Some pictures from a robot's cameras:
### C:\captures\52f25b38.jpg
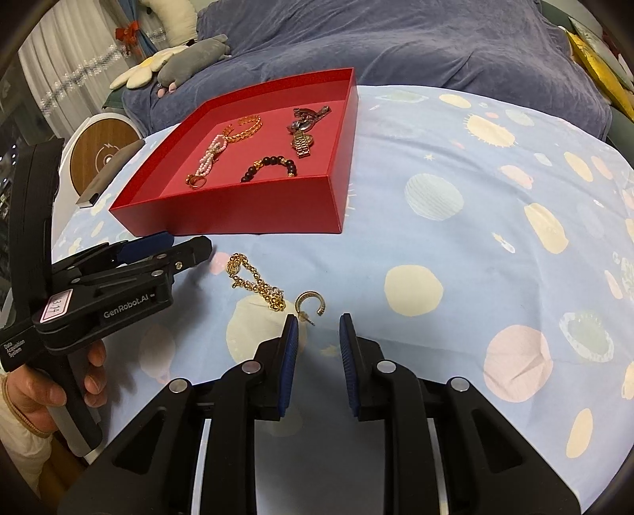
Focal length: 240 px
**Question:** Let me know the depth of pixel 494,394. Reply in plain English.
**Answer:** 9 centimeters.

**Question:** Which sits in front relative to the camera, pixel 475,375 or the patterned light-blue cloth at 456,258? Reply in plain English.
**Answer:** I'd say pixel 475,375.

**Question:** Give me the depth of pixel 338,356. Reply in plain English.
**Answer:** Approximately 12 centimeters.

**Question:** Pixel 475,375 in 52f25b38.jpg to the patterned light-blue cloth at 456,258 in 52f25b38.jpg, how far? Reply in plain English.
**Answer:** Close to 7 centimeters.

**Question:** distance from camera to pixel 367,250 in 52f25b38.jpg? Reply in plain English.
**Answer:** It's about 15 centimeters away.

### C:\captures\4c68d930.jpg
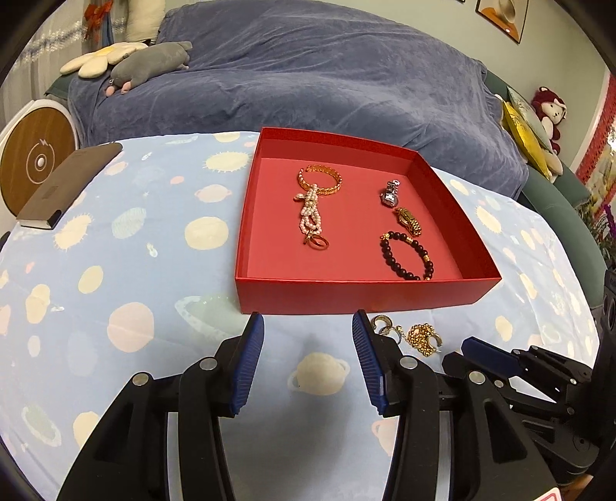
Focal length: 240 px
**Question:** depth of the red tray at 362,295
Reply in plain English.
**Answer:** Estimated at 17 centimeters.

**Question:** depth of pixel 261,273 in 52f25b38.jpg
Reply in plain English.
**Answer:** I'd say 16 centimeters.

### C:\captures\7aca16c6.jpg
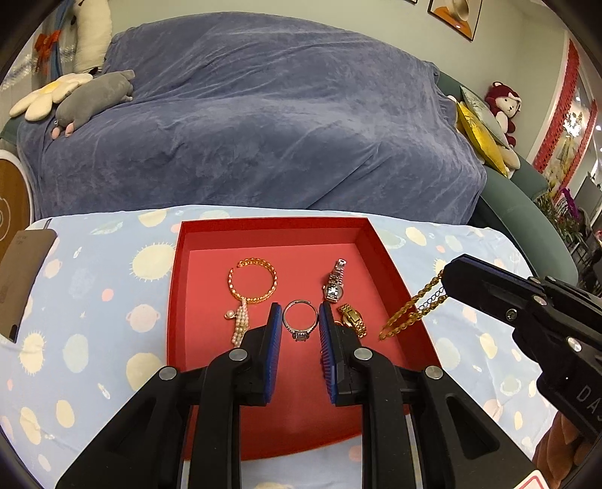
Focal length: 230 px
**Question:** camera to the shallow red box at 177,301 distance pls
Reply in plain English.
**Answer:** The depth is 20 centimeters.

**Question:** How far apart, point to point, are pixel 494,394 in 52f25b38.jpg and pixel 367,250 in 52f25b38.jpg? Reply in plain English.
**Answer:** 12 centimeters

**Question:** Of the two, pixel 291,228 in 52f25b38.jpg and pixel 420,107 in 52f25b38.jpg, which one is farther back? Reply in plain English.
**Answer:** Pixel 420,107 in 52f25b38.jpg.

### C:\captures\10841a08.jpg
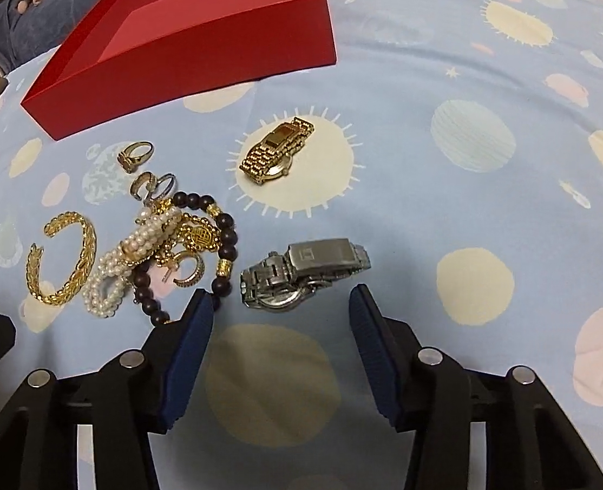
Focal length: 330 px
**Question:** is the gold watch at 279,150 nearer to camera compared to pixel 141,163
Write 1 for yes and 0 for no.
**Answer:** 1

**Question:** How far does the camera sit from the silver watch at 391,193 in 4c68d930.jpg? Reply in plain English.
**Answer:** Somewhere near 30 centimeters.

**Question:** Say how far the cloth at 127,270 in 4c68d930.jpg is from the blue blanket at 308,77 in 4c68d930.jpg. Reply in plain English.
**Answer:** Somewhere around 95 centimeters.

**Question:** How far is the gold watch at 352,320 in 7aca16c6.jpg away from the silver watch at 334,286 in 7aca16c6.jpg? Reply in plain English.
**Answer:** Approximately 5 centimeters.

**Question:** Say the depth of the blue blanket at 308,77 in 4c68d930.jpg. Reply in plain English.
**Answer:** The camera is 76 centimeters from the blue blanket at 308,77 in 4c68d930.jpg.

